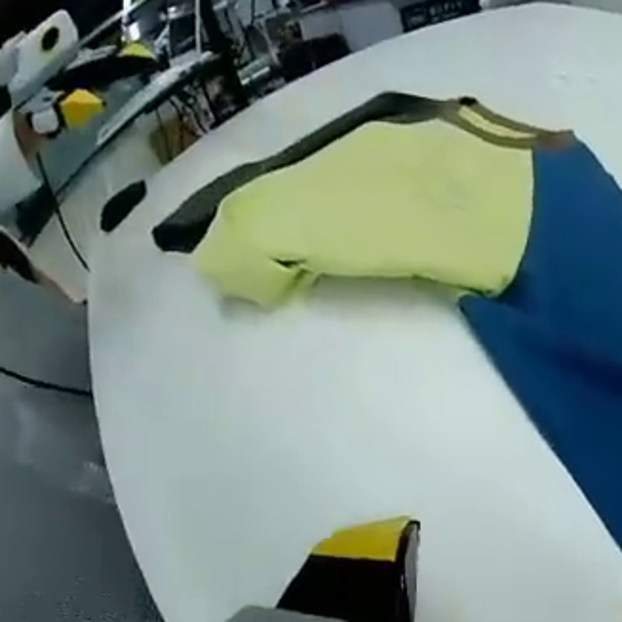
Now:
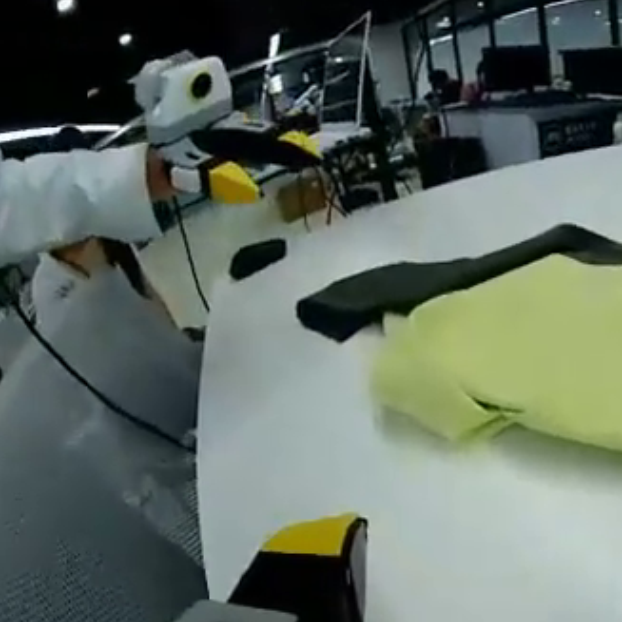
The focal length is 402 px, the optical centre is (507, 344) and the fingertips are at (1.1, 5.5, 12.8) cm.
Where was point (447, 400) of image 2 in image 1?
[254, 268]
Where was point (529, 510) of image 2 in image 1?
[341, 353]
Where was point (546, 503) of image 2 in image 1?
[354, 342]
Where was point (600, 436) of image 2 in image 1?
[380, 267]
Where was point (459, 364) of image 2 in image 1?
[264, 234]
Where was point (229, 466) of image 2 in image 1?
[124, 405]
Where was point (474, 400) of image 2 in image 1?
[276, 261]
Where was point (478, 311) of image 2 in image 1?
[286, 184]
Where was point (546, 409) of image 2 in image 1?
[331, 252]
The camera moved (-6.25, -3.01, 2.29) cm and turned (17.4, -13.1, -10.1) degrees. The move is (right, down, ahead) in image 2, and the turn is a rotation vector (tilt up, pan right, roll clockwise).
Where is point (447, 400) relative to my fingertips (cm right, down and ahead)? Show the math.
In image 1: (254, 268)
Lens distortion: too large to triangulate
Estimated depth ≈ 21.9 cm
Right of the camera = (x - centre x) · depth / focal length = (447 - 507) · 21.9 / 402 = -3.3 cm
Down from the camera = (y - centre y) · depth / focal length = (400 - 344) · 21.9 / 402 = 3.1 cm
From the fingertips = (right, down, depth) - fingertips = (-3.3, 3.1, 21.9) - (1.1, 5.5, 12.8) = (-4.4, -2.4, 9.1) cm
Between the fingers? no
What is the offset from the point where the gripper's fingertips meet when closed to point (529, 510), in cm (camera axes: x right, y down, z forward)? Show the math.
In image 1: (341, 353)
Lens distortion: too large to triangulate
Estimated depth ≈ 19.4 cm
Right of the camera ≈ 1.2 cm
Down from the camera ≈ 8.6 cm
From the fingertips = (right, down, depth) - fingertips = (1.2, 8.6, 19.4) - (1.1, 5.5, 12.8) = (0.1, 3.1, 6.6) cm
Between the fingers? no
